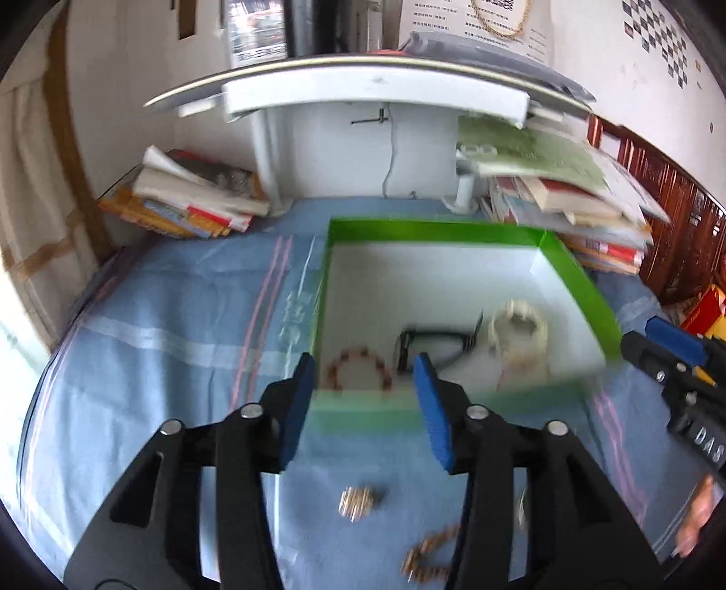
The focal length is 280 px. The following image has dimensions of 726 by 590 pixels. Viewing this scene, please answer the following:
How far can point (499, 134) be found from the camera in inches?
11.51

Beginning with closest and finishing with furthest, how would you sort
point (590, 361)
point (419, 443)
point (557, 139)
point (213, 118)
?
point (419, 443) < point (590, 361) < point (557, 139) < point (213, 118)

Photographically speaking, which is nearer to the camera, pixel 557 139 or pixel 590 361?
pixel 590 361

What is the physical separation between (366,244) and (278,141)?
0.300 m

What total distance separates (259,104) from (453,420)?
9.06 inches

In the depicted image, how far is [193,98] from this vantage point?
0.550ft

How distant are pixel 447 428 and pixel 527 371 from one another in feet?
0.667

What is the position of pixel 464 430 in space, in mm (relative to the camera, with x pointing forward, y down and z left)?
(69, 41, -29)

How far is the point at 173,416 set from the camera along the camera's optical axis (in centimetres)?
19.1

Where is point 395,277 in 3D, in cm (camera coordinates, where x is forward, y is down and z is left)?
(32.0, -1.2, -3.8)

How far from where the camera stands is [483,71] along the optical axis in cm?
15.3

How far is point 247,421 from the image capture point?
2.68 inches

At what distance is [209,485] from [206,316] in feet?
0.617

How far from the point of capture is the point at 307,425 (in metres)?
0.203

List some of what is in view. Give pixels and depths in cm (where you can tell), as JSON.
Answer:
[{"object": "green box", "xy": [436, 228], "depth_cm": 29.6}, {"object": "red bead bracelet", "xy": [359, 366]}, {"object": "white shelf", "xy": [377, 90], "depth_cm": 16.7}, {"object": "pale bracelet", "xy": [517, 328]}, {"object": "black band", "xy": [431, 345]}, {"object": "brown chain", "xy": [427, 554]}]

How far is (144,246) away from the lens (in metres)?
0.392

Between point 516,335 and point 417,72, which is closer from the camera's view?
point 417,72

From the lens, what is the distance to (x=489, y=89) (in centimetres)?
15.9
